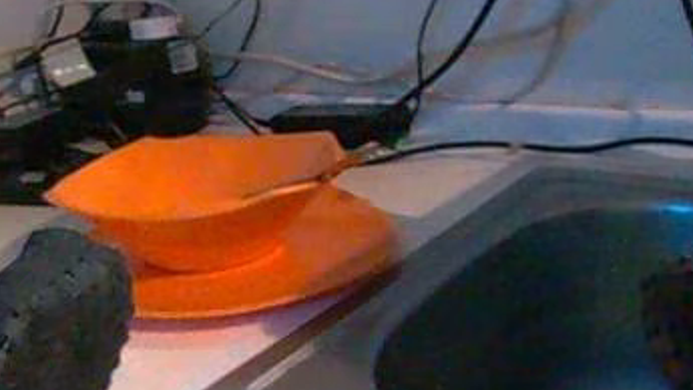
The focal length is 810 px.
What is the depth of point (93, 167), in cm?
56.8
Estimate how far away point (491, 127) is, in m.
0.73
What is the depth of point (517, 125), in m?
0.72
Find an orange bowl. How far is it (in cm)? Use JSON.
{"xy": [197, 216], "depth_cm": 45.3}
